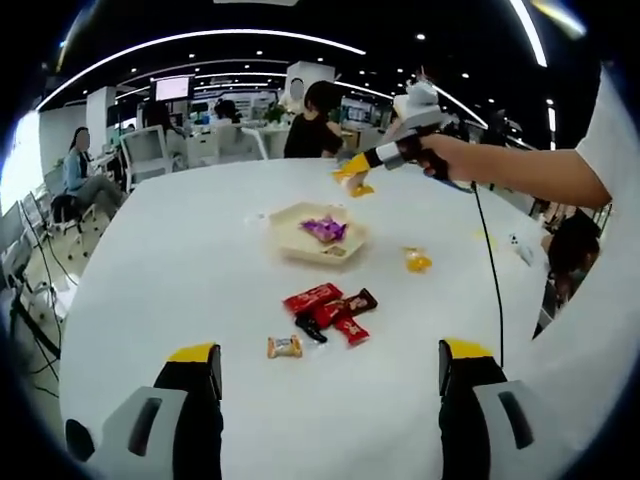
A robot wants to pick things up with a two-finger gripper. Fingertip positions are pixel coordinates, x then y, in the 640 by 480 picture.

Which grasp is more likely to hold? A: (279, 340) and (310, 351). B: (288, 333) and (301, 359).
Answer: B

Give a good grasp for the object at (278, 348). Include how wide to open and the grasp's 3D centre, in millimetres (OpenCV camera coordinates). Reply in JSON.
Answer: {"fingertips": [[291, 333], [296, 360]], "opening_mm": 39, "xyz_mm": [-40, 125, 241]}

